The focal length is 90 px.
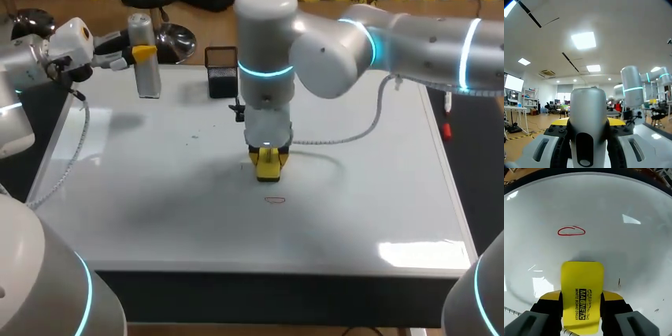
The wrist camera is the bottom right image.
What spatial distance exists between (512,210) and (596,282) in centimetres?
22.9

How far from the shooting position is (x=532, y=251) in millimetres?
126

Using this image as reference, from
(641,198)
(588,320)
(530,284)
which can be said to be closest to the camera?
(588,320)

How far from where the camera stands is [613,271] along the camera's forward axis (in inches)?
5.06

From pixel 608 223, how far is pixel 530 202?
0.534 ft

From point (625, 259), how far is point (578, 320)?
0.361 ft

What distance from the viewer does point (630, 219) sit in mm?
138

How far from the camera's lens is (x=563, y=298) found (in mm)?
88

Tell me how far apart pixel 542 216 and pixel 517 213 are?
73 millimetres

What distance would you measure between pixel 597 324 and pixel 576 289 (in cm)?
5.8

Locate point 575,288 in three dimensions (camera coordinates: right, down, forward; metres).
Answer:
(-0.013, 0.039, 0.090)

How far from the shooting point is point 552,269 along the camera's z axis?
12.5 centimetres

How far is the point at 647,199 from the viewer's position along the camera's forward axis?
0.147 meters

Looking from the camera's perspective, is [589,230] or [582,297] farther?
[589,230]

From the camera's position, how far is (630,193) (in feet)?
0.476

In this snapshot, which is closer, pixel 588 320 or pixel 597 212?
pixel 588 320

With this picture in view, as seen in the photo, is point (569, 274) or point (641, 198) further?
point (641, 198)

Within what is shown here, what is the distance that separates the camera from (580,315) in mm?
85

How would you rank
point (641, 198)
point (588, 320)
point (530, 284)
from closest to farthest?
point (588, 320) < point (530, 284) < point (641, 198)

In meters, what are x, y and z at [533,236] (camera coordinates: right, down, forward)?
(-0.091, -0.027, 0.128)

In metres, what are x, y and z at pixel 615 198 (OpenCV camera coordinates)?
(0.053, -0.102, 0.141)

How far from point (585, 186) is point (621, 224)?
0.103 m

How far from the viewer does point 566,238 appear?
0.130m
